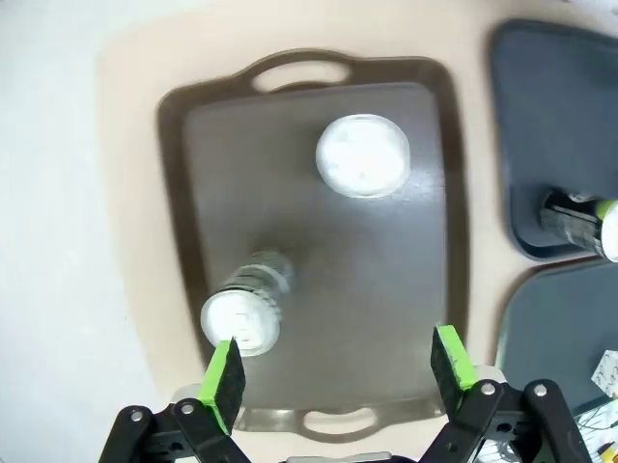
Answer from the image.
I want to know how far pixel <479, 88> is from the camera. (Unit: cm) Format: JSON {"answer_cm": 29.2}
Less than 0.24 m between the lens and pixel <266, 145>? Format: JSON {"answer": false}
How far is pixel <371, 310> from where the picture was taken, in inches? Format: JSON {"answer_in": 13.5}
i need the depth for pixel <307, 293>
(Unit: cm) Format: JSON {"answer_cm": 33.5}
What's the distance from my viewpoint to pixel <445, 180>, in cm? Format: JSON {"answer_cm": 31.2}
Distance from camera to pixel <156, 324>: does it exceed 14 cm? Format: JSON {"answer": true}
